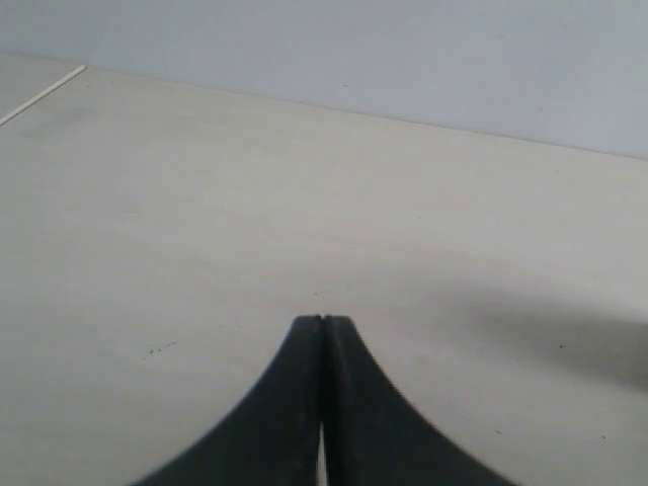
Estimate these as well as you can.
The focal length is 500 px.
* **farther of the spot at pixel (56, 193) and the spot at pixel (471, 368):** the spot at pixel (56, 193)
* **farther one between the spot at pixel (410, 184) and the spot at pixel (17, 304):** the spot at pixel (410, 184)
* **the spot at pixel (46, 376) depth from viewpoint:** 0.298 meters
